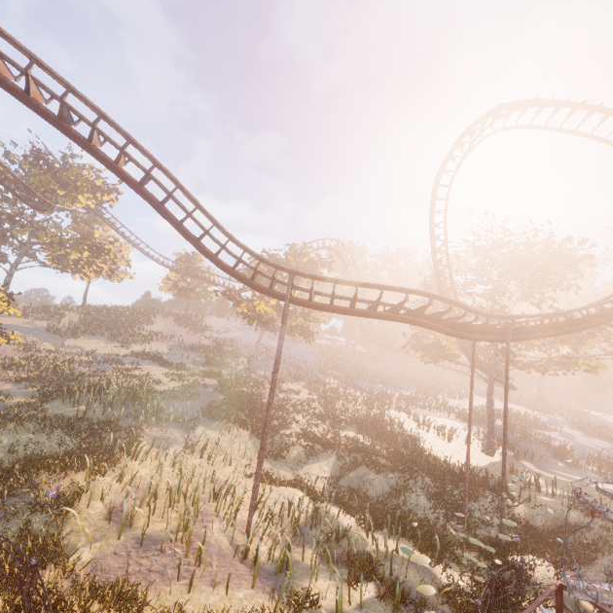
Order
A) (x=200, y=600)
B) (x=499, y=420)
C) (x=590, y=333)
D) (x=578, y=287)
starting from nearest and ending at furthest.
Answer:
(x=200, y=600) < (x=590, y=333) < (x=578, y=287) < (x=499, y=420)

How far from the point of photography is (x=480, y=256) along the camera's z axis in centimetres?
2605

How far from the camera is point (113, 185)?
35.5m

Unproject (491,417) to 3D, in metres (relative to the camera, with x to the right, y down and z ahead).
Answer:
(15.90, 9.60, 26.58)

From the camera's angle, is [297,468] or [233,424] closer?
[297,468]

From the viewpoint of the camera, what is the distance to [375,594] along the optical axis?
29.8 feet

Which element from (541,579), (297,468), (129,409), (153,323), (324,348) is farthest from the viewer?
(324,348)

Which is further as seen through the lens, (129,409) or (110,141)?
(129,409)

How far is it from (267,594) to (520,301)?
2771 cm

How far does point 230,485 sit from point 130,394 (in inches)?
496

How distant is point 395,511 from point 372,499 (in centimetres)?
123

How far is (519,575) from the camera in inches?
446

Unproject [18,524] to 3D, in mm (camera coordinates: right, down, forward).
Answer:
(-8925, 6774, 9607)

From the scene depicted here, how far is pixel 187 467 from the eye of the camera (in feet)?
52.0

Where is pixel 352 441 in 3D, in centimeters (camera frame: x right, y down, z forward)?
(354, 1035, 2374)

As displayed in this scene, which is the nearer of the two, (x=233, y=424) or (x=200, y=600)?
(x=200, y=600)

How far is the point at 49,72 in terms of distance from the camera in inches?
350

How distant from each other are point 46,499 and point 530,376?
88.1m

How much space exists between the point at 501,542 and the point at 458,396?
3608 centimetres

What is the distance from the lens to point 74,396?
1860cm

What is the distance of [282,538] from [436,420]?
2618 cm

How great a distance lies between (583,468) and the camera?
90.1 feet

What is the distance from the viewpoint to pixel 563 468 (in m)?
26.3
